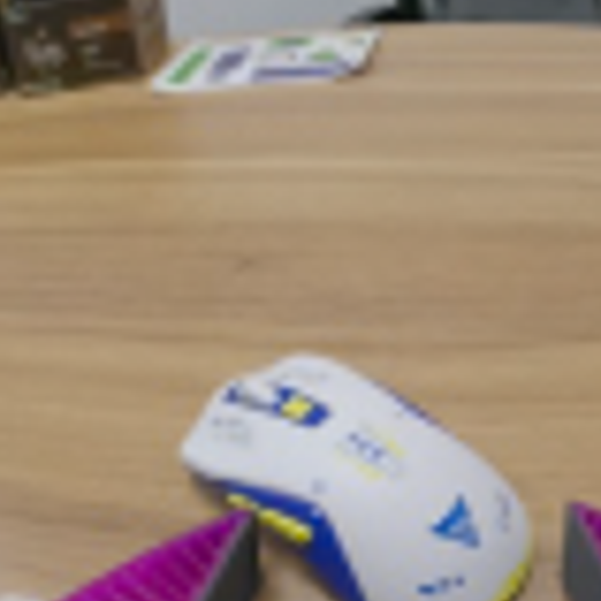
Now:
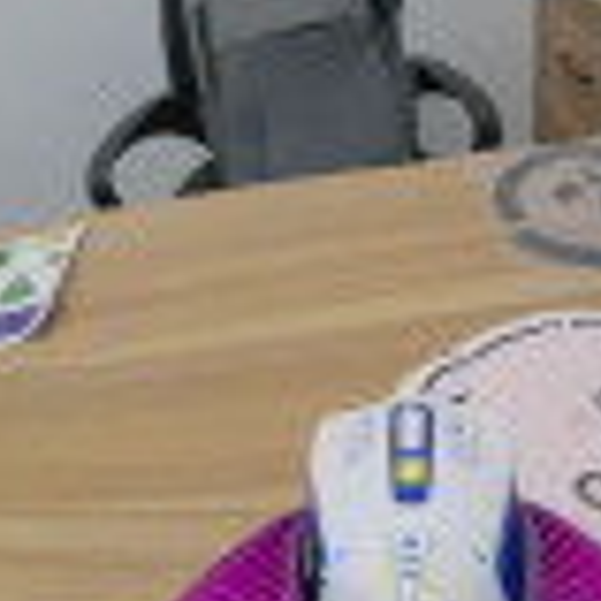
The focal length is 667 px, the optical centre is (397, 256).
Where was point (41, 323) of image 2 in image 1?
[356, 69]
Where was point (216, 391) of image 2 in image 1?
[523, 109]
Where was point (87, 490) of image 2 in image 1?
[421, 146]
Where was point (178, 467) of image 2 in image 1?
[501, 138]
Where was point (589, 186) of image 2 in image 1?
out of view
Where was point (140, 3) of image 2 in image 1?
out of view
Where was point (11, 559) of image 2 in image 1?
[350, 178]
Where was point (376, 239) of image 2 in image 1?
out of view
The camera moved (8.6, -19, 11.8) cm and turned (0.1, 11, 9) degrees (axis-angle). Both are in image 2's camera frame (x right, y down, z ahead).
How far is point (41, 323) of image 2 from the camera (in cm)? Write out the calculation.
Same point in image 1: (356, 69)
Lens distortion: too large to triangulate
Depth ≈ 42.1 cm
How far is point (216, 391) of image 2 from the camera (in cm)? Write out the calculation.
Same point in image 1: (523, 109)
Lens distortion: too large to triangulate
Depth ≈ 36.5 cm
